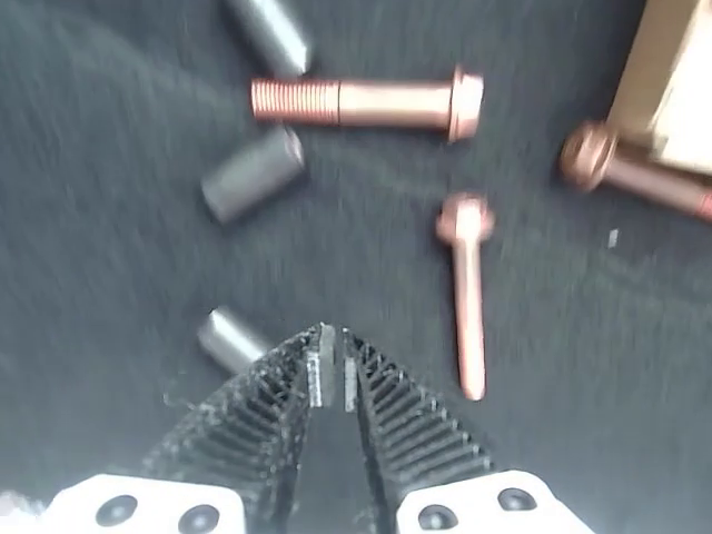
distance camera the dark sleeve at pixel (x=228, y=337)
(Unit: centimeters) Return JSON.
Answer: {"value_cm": 18.8}
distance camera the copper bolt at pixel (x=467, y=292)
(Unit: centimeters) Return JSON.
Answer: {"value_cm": 19.0}
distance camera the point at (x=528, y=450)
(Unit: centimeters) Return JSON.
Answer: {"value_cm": 21.9}
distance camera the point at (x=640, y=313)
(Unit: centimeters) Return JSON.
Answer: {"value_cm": 19.7}
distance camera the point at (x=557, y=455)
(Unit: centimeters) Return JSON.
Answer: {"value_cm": 21.9}
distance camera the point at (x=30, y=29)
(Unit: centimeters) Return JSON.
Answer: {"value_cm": 17.0}
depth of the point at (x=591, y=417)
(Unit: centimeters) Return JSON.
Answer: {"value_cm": 21.3}
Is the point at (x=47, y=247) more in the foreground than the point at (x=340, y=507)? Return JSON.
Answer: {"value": true}
